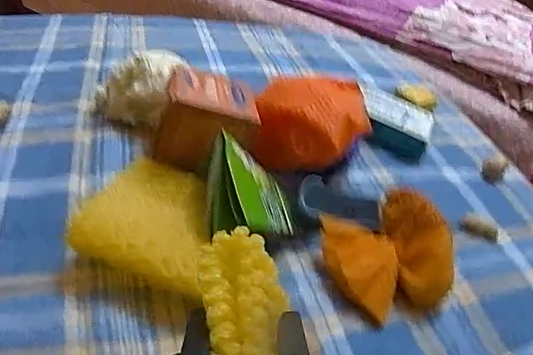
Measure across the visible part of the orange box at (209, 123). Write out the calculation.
Physical span ≈ 4.7 cm
Opposite edges: (164, 112), (251, 135)
Span in pixels = √((251 − 164)² + (135 − 112)²) = 90 px
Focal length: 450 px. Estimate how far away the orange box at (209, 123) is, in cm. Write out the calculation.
Depth = focal length × physical span / span in pixels = 450 × 4.7 / 90 = 23.5 cm
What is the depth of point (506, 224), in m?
0.282
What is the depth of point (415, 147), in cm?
31.4
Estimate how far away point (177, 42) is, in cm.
40.3
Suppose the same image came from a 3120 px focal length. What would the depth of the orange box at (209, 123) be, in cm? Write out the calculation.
Depth = focal length × physical span / span in pixels = 3120 × 4.7 / 90 = 162.9 cm
